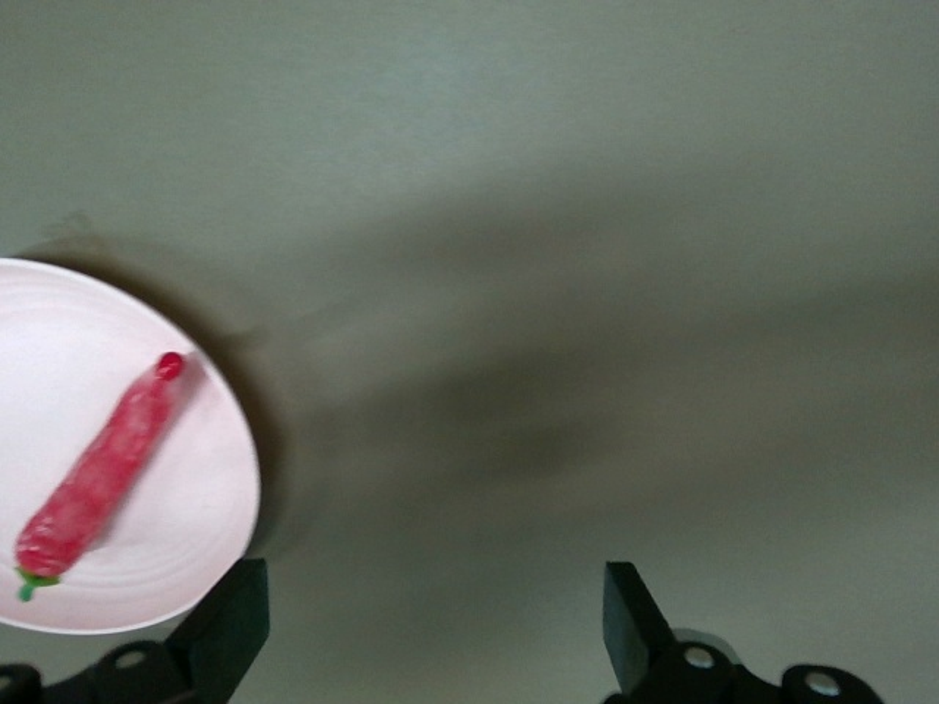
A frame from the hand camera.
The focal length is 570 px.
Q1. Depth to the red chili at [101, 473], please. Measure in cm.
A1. I'd say 27.1 centimeters.

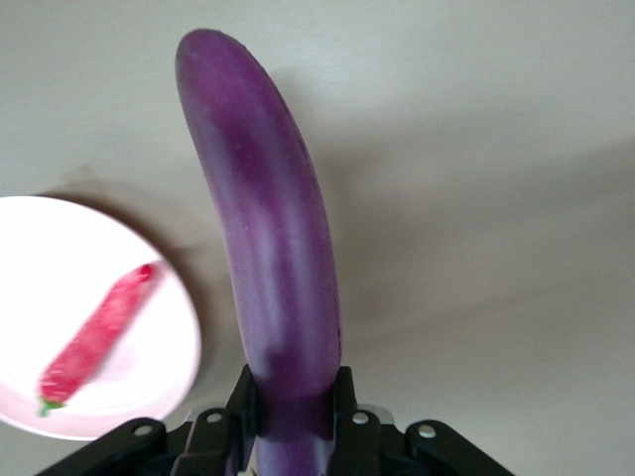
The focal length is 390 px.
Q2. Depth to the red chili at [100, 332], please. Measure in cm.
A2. I'd say 27.8 centimeters.

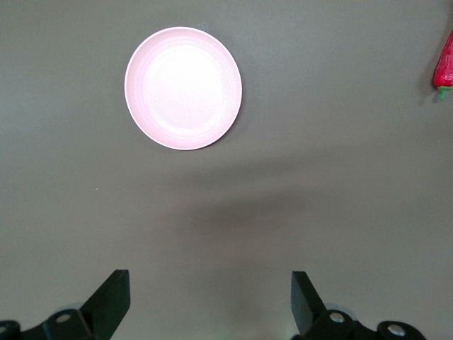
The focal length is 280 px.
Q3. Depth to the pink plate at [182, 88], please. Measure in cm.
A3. I'd say 46.8 centimeters.

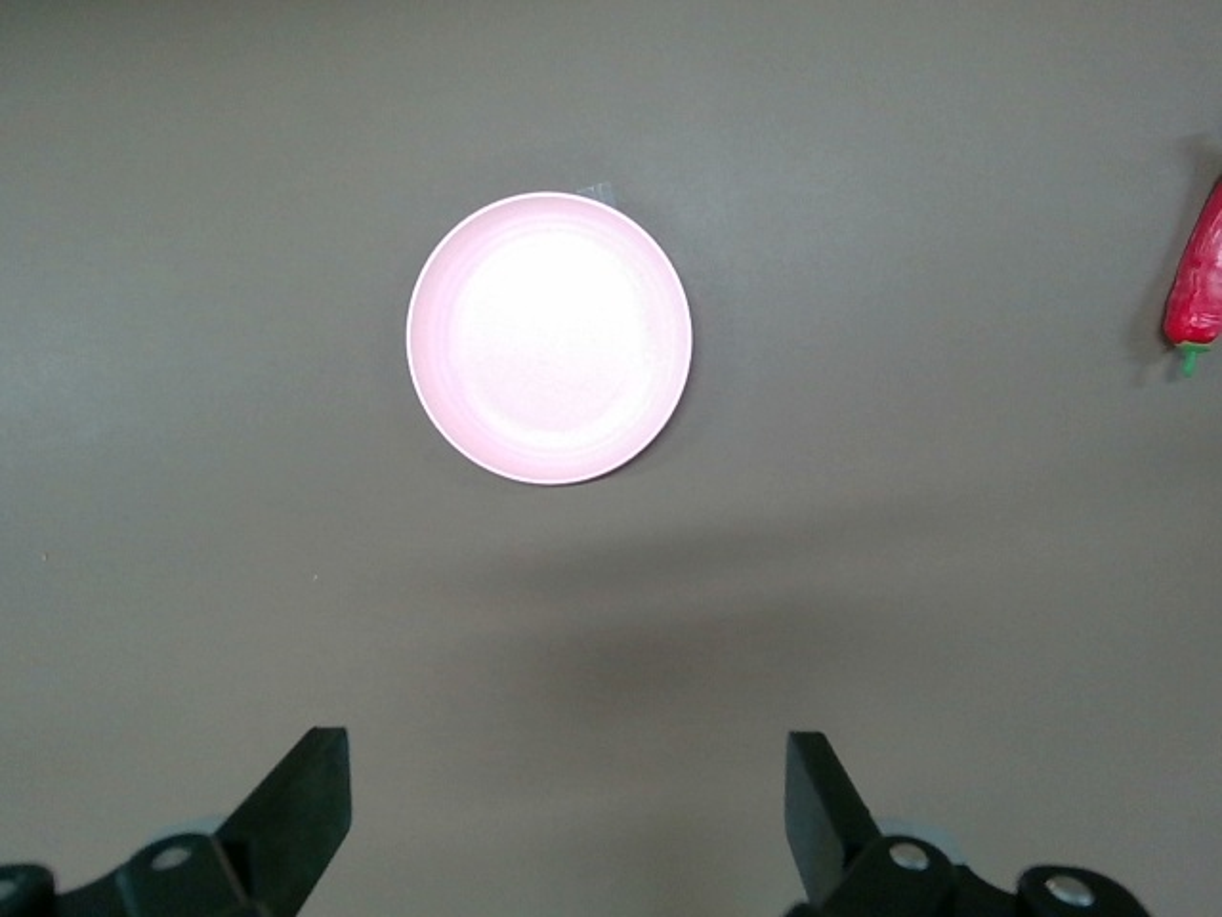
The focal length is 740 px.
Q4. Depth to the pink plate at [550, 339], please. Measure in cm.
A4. I'd say 51.9 centimeters.

